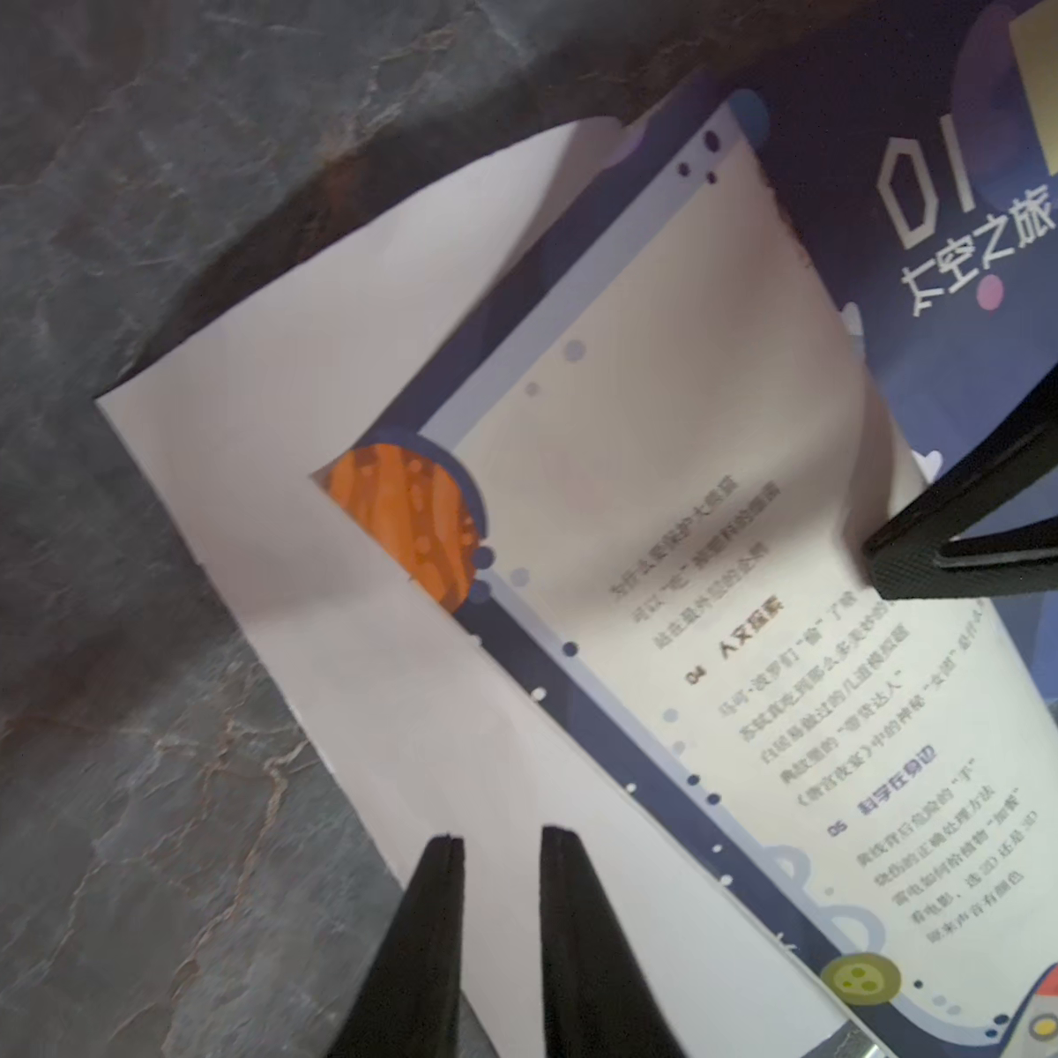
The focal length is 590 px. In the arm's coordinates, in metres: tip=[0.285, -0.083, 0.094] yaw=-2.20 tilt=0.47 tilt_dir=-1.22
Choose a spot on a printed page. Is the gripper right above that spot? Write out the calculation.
Printed page: at (518, 490)
Where the gripper would land: (428, 687)
Error right in the image ≈ 0.023 m
Error up in the image ≈ 0.053 m
Image right, in the arm's axes = (cos(yaw), sin(yaw)) = (cos(-2.20), sin(-2.20)) = (-0.589, -0.808)
Image up, in the arm's axes = (-sin(yaw), cos(yaw)) = (0.808, -0.589)
Move = error right × image right + error up × image up = 0.023 × (-0.589, -0.808) + 0.053 × (0.808, -0.589) = (0.029, -0.050) m
Goal = tip + move = (0.285, -0.083) + (0.029, -0.050) = (0.314, -0.133) m
Distance to move = √(0.029² + (-0.050)²) = 0.058 m
Lined up (within 0.02 m)? 0.058 ≥ 0.02, so no
